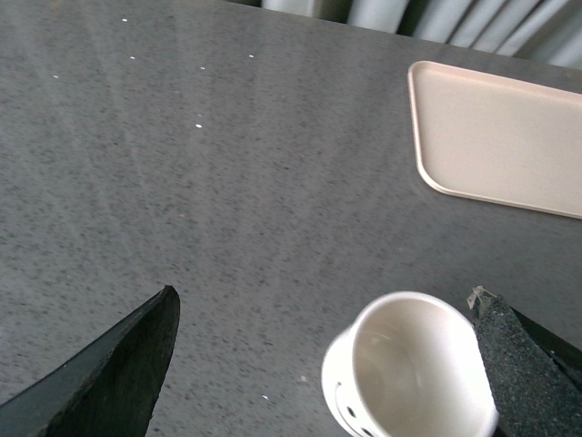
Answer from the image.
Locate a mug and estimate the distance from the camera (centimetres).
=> <409, 378>, 29 centimetres
